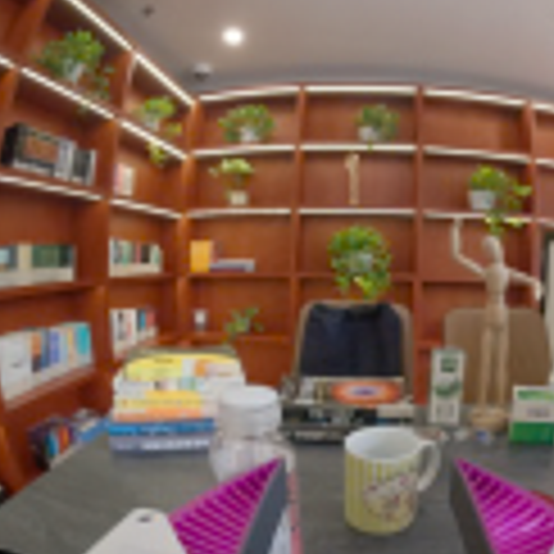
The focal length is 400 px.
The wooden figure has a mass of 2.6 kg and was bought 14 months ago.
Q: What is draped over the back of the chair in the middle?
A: A dark piece of fabric is draped over the back of the chair.
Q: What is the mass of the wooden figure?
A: The wooden figure has a mass of 2.6 kg.
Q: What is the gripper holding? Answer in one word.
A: Nothing
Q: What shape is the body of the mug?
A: The body of the mug is roughly cylindrical.
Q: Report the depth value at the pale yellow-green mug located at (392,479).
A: Somewhere near 0.33 meters.
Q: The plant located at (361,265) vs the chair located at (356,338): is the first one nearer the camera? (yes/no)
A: No.
